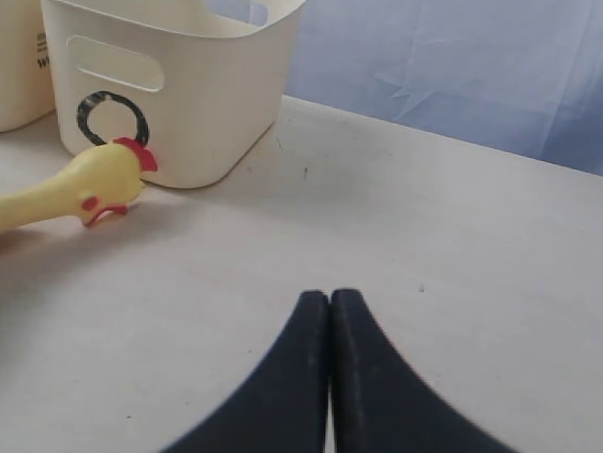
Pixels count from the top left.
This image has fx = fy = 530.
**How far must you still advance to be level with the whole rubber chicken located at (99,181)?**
About 0.258m, forward only.

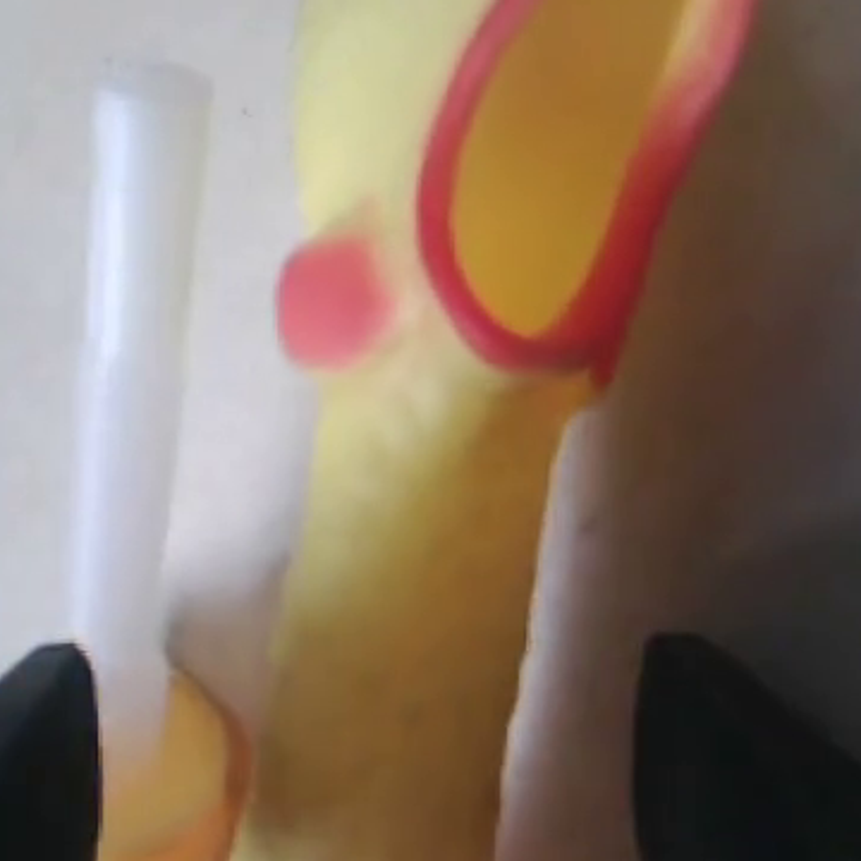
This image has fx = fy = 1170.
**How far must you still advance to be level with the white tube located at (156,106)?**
About 0.072m, forward only.

